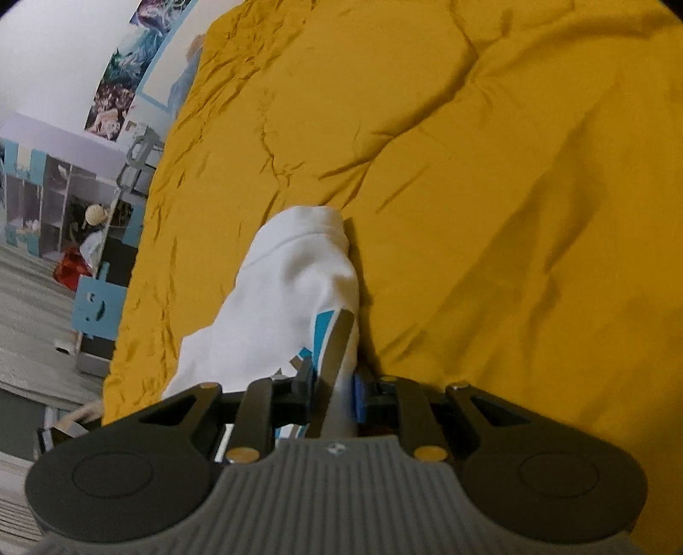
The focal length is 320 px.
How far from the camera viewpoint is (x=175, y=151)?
0.93m

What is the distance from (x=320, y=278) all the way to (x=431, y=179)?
7.5 centimetres

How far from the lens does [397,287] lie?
0.14 metres

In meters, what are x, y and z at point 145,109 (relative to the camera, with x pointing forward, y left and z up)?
(1.416, 1.135, 1.068)

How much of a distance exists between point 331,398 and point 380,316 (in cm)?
4.8

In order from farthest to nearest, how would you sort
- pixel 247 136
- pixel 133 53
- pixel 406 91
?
pixel 133 53, pixel 247 136, pixel 406 91

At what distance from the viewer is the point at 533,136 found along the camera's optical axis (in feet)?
0.35

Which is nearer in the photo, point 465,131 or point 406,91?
point 465,131

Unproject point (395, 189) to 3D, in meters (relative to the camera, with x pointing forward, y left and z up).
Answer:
(0.167, -0.032, 0.055)

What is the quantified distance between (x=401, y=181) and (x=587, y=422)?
14.5 centimetres

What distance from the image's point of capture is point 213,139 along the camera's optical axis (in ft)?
2.25

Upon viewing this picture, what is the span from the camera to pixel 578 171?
0.292 ft

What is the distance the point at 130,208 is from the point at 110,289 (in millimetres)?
510

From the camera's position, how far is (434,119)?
161 millimetres

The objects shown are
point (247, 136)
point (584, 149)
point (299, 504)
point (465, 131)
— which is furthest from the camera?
point (247, 136)

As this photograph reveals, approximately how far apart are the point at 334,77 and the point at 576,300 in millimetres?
309

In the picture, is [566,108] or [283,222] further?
[283,222]

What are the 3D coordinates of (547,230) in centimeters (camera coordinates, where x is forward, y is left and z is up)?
(9.6, -7.6, 2.1)

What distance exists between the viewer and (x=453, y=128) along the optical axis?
0.482ft

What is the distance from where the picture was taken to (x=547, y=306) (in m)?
0.09

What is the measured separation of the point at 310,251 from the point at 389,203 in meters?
0.05

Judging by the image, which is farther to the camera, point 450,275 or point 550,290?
point 450,275

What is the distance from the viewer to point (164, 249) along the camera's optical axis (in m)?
0.65
